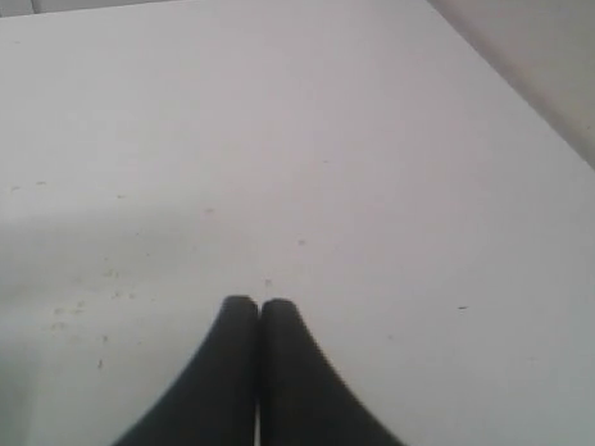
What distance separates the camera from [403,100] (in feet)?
1.74

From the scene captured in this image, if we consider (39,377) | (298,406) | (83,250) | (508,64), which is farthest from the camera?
(508,64)

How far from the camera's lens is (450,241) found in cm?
39.4

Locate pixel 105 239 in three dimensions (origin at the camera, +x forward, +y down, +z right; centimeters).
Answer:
(40.2, 1.0, -12.3)

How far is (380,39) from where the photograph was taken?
2.057ft

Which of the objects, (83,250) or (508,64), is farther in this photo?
(508,64)

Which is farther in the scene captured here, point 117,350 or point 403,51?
point 403,51

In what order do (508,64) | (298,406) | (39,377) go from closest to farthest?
1. (298,406)
2. (39,377)
3. (508,64)

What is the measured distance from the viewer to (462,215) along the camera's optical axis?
414 millimetres

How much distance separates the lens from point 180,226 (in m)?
0.41

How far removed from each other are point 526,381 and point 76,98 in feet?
1.40

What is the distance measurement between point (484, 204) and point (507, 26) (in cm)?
30.7

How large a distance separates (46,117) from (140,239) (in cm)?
19.4

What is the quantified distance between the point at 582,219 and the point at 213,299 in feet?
0.77

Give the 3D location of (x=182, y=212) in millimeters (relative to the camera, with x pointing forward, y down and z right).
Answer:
(421, -7, -77)

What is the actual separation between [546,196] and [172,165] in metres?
0.26

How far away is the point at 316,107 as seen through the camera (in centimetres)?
52.7

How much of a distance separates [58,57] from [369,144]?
34.3cm

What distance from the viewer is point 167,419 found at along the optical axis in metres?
0.07

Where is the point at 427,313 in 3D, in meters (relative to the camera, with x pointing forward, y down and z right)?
(0.350, 0.048, 0.070)

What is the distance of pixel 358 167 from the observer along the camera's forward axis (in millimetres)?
458

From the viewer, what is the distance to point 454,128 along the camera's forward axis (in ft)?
1.63

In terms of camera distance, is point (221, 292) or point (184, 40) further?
point (184, 40)
